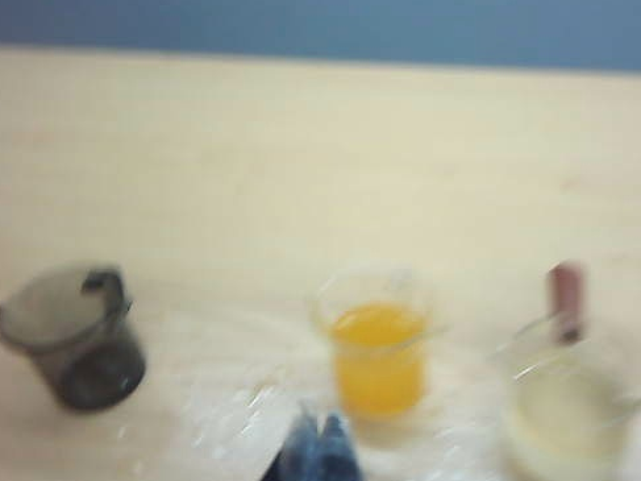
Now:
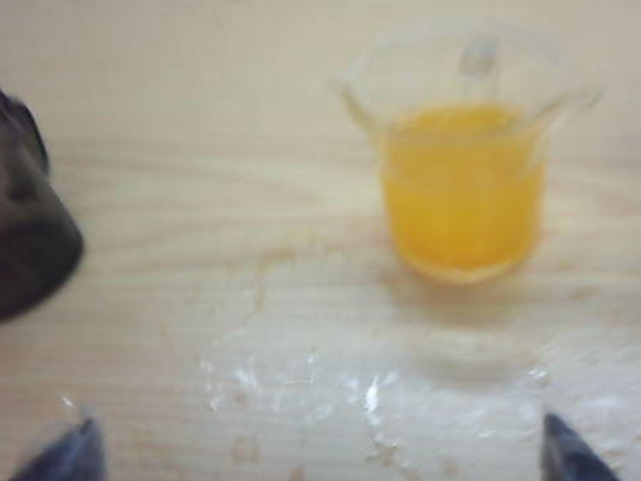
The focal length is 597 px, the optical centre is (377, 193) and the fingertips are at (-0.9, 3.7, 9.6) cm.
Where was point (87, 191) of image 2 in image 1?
[146, 322]
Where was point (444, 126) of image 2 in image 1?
[365, 332]
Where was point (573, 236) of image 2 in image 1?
[444, 392]
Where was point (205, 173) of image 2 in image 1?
[225, 317]
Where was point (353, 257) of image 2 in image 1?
[313, 390]
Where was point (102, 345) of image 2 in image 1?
[158, 435]
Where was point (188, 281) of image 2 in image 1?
[210, 396]
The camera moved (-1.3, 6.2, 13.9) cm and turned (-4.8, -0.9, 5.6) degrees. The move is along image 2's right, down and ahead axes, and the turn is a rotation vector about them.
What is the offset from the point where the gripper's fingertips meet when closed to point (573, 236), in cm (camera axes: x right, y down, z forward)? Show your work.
Same point in image 1: (444, 392)
Lens distortion: small
With the camera's turn undone = (444, 392) rotated by (4.8, 0.9, -5.6) degrees = (468, 331)
Disparity in x = 468 − 573 = -105 px
Pixels from centre = 468 − 377 = 91 px
Depth = (focal length × move right − pixels from centre × move ahead) ÷ disparity = (597 × (-1.3) − 91 × 13.9) ÷ (-105) = (-776.1 − 1264.9) ÷ (-105) = -2041 ÷ (-105) = 19.4 cm
Right of the camera = (x − centre x) × depth ÷ focal length = (573 − 377) × 19.4 ÷ 597 = 6.4 cm
Down from the camera = (y − centre y) × depth ÷ focal length = (236 − 193) × 19.4 ÷ 597 = 1.4 cm
Offset = (right, down, depth) − fingertips = (6.4, 1.4, 19.4) − (-0.9, 3.7, 9.6) = (7.3, -2.3, 9.8) cm
Is that point where the fingertips would close? no
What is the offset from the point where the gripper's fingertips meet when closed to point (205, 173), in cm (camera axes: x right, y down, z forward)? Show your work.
Same point in image 1: (225, 317)
Lens distortion: small
With the camera's turn undone = (225, 317) rotated by (4.8, 0.9, -5.6) degrees = (247, 279)
Disparity in y = 279 − 173 = 106 px
Pixels from centre = 279 − 193 = 86 px
Depth = (focal length × move down − pixels from centre × move ahead) ÷ disparity = (597 × 6.2 − 86 × 13.9) ÷ 106 = (3701.4 − 1195.4) ÷ 106 = 2506 ÷ 106 = 23.6 cm
Right of the camera = (x − centre x) × depth ÷ focal length = (205 − 377) × 23.6 ÷ 597 = -6.8 cm
Down from the camera = (y − centre y) × depth ÷ focal length = (173 − 193) × 23.6 ÷ 597 = -0.8 cm
Offset = (right, down, depth) − fingertips = (-6.8, -0.8, 23.6) − (-0.9, 3.7, 9.6) = (-5.9, -4.5, 14.0) cm
Is that point where the fingertips would close? no
